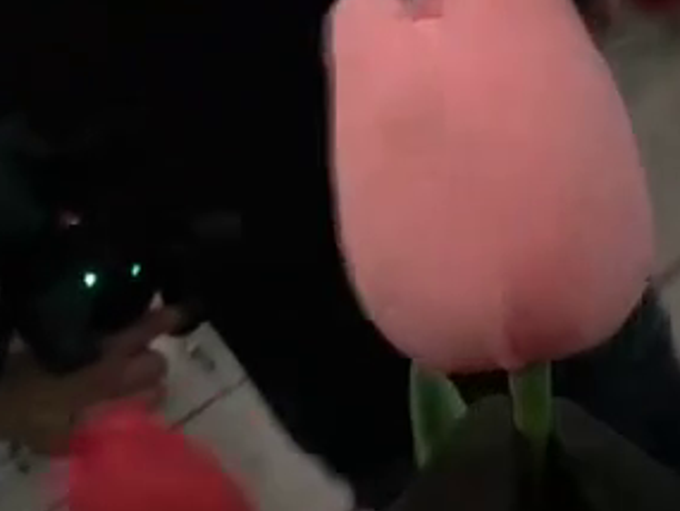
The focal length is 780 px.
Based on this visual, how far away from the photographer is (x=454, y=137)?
0.093 m

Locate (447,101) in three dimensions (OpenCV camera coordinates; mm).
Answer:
(13, -18, 93)

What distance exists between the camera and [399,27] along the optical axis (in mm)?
98

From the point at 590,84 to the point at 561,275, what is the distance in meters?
0.024

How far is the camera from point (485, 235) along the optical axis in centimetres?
9.3

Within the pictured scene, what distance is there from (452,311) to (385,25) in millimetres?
37

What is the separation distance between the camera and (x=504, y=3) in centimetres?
9.4

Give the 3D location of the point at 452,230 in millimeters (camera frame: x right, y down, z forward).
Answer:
(14, -3, 95)

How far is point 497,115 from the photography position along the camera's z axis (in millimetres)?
92

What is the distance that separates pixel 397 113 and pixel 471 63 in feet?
0.035

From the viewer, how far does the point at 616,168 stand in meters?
0.093

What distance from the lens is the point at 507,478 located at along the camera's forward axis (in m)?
0.076

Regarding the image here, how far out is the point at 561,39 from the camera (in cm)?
9.4

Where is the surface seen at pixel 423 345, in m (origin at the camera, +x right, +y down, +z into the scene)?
(0.011, 0.012, 0.100)

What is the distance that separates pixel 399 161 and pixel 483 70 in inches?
0.58

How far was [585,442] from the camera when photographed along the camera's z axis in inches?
3.34
